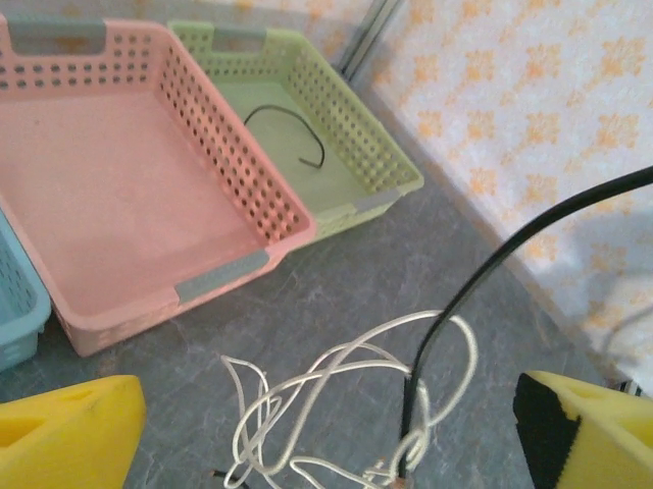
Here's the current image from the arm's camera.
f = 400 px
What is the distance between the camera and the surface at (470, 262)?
The camera is separated from the surface at (470, 262) by 59.8 cm.

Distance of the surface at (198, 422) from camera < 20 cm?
nope

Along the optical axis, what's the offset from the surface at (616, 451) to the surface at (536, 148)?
Compared with the surface at (616, 451), the surface at (536, 148) is farther from the lens by 55.8 cm.

